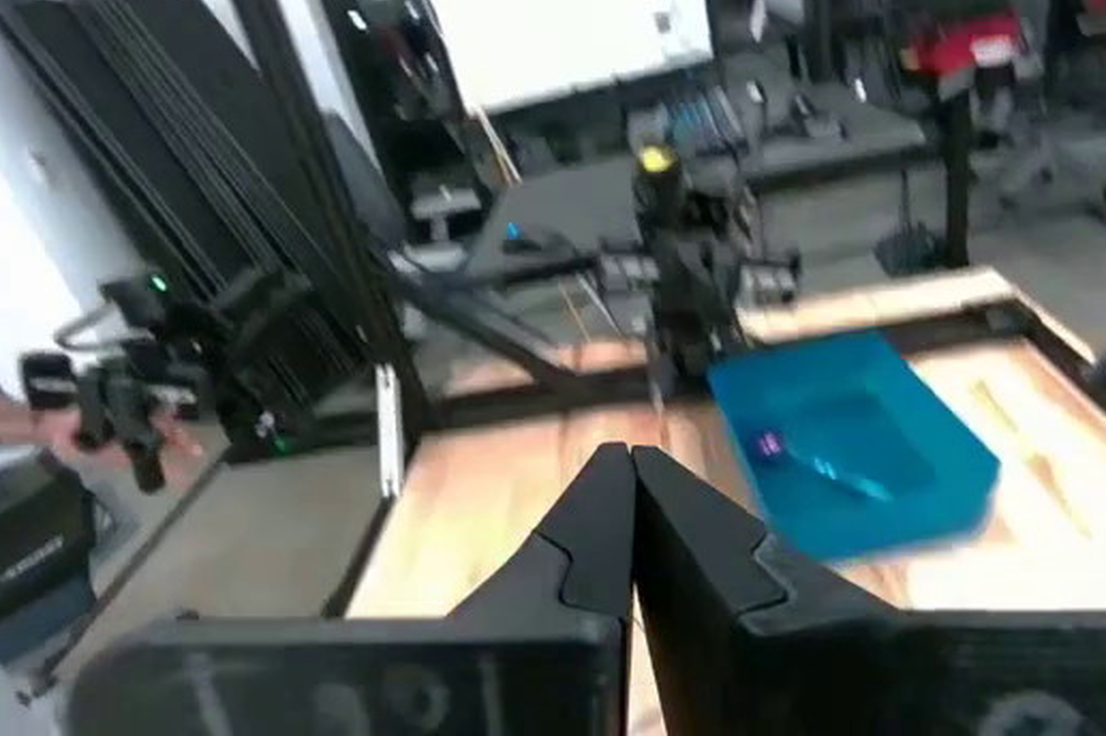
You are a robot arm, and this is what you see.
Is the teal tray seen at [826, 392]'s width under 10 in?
Yes.

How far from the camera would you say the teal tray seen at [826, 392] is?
Roughly 76.6 cm.

